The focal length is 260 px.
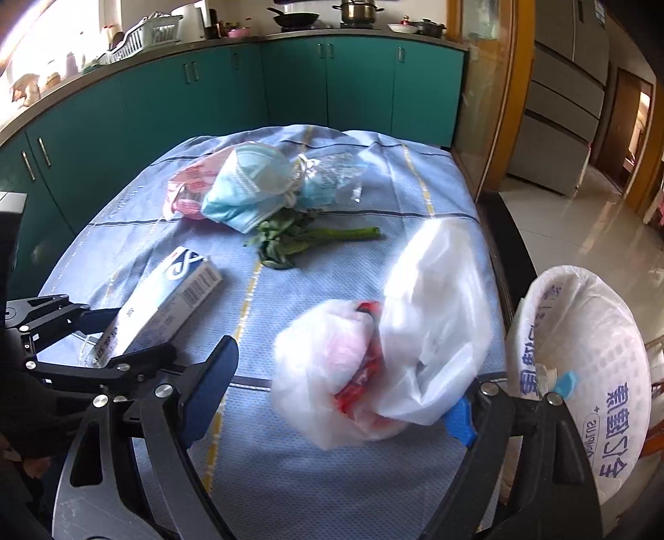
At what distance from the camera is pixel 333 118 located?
4.931 ft

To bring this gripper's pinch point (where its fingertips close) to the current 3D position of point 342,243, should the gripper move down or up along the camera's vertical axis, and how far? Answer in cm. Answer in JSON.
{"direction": "up", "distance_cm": 5.9}

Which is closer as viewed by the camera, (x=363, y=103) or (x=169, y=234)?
(x=169, y=234)

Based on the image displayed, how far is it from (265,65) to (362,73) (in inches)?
25.09

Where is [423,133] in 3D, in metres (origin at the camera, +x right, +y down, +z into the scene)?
(0.639, -0.912, 1.451)

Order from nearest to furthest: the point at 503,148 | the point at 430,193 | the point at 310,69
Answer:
1. the point at 430,193
2. the point at 503,148
3. the point at 310,69

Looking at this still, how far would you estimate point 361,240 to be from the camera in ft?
0.716

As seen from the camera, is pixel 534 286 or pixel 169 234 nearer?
pixel 534 286

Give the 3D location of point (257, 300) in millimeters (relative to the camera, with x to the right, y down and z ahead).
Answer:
(-52, 22, 181)

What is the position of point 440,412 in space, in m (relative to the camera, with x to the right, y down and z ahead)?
(0.043, 0.054, 0.080)

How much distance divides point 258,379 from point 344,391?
0.070 m

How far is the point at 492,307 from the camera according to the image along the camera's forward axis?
6.64 inches

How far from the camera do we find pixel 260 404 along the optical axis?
0.431 ft

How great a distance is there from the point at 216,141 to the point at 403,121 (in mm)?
1448

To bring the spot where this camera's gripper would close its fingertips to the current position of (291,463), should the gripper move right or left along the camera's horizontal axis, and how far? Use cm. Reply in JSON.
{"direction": "left", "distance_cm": 2.1}

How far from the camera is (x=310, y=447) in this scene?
115mm

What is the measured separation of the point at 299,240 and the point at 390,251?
2.99 inches

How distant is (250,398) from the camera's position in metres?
0.134

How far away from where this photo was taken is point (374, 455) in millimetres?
111

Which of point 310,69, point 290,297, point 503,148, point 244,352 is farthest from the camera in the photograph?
point 310,69

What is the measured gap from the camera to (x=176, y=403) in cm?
6.5

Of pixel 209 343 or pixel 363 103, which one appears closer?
pixel 209 343

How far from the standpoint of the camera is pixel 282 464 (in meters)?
0.108

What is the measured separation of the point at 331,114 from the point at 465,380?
1768 mm

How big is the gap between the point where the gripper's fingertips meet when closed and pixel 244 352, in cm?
6.3

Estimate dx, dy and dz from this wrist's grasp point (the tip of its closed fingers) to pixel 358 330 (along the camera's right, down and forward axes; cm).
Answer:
(1.2, -1.2, -2.7)

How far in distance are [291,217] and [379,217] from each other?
89mm
